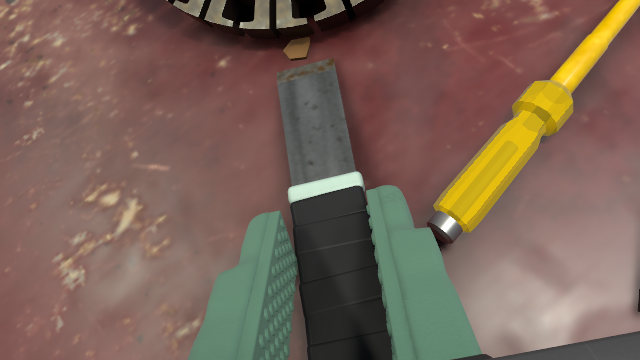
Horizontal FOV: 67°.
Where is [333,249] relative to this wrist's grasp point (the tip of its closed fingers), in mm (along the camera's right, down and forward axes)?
(1, 7, -2)

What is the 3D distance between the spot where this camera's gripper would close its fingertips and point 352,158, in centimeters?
2.9

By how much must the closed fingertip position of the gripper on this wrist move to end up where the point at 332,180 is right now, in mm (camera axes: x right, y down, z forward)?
(1, -15, 11)

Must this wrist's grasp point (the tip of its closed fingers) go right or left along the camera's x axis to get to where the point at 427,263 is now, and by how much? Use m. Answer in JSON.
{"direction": "right", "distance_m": 0.020}

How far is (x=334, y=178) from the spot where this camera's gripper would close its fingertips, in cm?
1.9

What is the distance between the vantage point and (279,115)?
19.2 cm

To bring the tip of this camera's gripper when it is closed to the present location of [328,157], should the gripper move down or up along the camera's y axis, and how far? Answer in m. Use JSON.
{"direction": "up", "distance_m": 0.023}

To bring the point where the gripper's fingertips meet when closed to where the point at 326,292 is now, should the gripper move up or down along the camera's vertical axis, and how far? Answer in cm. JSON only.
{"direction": "down", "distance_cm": 1.9}

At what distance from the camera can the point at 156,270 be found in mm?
177

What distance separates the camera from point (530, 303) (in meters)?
0.15

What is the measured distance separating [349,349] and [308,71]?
0.11 metres

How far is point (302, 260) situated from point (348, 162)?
0.128 ft

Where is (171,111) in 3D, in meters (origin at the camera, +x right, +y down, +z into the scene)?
(-0.062, -0.029, 0.202)

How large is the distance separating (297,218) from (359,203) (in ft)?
0.07

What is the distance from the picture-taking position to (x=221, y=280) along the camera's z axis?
11.9 cm

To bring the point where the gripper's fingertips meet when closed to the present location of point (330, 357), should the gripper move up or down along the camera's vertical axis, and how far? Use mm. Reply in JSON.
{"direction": "down", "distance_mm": 35}

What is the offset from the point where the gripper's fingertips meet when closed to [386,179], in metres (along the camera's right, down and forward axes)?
(0.021, -0.015, 0.021)

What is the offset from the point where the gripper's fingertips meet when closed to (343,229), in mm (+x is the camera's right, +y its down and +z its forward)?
(4, 1, 1)

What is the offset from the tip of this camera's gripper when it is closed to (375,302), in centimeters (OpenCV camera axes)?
(1.3, 2.1, -1.3)

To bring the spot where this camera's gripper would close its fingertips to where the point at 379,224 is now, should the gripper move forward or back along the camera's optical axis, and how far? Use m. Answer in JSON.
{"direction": "back", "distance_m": 0.027}
